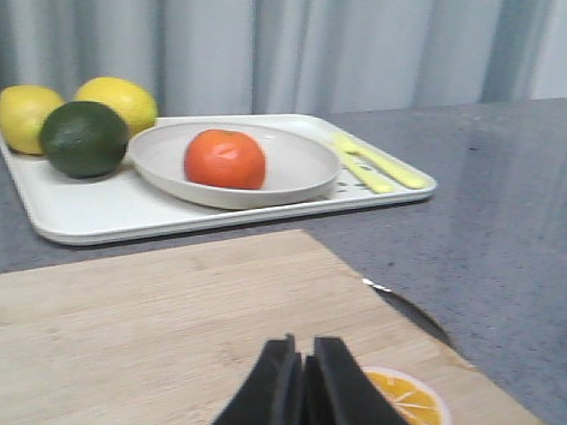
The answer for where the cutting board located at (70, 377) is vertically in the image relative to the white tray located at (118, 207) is down.
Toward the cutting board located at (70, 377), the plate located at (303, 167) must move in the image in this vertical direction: down.
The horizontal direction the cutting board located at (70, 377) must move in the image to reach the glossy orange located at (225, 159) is right.
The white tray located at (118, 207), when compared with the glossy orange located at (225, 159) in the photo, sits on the left.
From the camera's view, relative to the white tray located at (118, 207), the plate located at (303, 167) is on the right.
